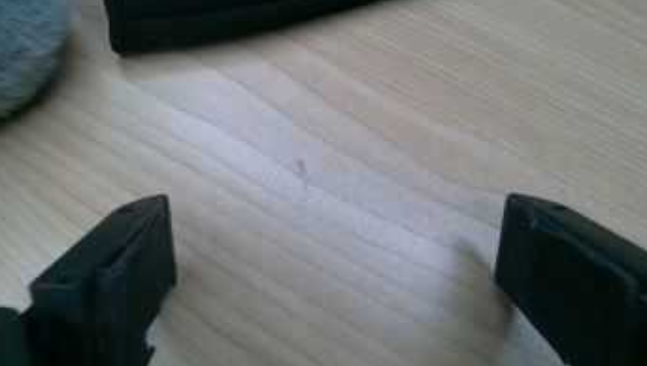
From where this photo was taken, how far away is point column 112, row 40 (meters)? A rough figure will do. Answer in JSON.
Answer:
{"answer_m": 0.13}
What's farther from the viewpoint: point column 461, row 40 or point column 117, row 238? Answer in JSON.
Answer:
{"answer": "point column 461, row 40"}
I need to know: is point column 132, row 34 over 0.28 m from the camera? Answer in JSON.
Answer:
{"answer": false}
